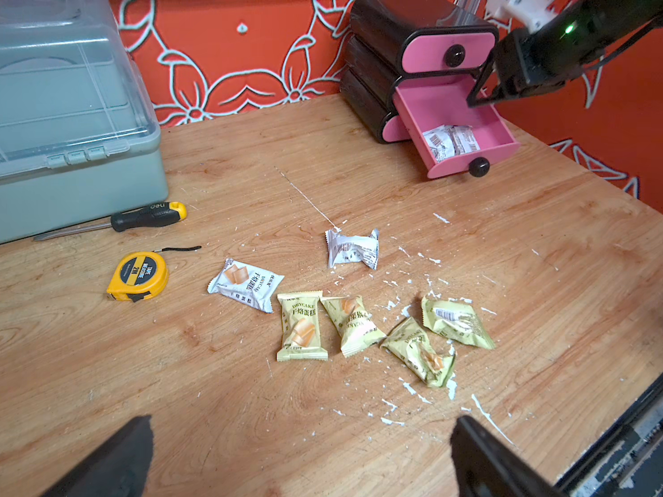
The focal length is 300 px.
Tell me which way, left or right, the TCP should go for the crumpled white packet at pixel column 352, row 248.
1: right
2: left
1
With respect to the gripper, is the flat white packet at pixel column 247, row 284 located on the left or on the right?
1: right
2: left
2
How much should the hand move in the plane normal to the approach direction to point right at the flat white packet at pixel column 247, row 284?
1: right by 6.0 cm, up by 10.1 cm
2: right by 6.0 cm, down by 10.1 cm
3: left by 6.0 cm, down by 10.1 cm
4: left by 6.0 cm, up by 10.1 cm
3
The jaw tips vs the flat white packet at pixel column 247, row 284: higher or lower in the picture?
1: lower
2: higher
1
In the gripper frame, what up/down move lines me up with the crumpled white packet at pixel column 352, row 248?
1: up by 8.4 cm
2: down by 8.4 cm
2
